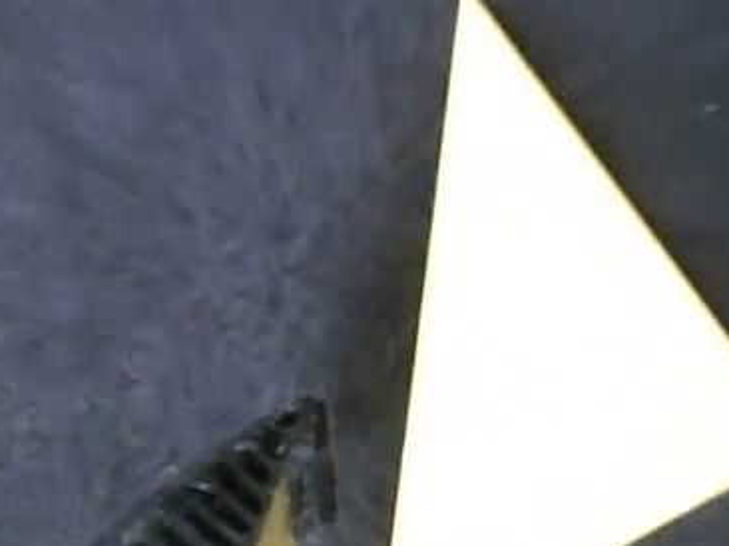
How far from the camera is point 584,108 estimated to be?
0.346 feet

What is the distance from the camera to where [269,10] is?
0.10m

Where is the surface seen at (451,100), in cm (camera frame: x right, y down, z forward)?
(1.0, -2.0, 10.6)

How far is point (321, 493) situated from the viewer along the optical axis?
12.2 centimetres

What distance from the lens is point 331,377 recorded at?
122 millimetres

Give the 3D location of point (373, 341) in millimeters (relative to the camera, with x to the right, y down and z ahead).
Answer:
(1, 9, 119)

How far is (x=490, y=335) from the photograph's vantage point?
11.5 cm

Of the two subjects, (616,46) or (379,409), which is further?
(379,409)

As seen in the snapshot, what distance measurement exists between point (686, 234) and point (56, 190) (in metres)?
0.08

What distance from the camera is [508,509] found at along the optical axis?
124 mm

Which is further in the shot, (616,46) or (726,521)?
(726,521)

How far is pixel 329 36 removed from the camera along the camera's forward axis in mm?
104

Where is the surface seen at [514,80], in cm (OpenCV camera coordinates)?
(1.7, -2.2, 10.4)

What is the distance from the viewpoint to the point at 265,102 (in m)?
0.11

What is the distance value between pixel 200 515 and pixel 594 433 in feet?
0.17

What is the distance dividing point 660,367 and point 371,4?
0.06m

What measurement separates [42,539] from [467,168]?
8.5 cm

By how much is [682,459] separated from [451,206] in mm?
47

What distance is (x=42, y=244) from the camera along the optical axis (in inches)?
4.59

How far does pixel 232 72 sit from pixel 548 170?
39mm
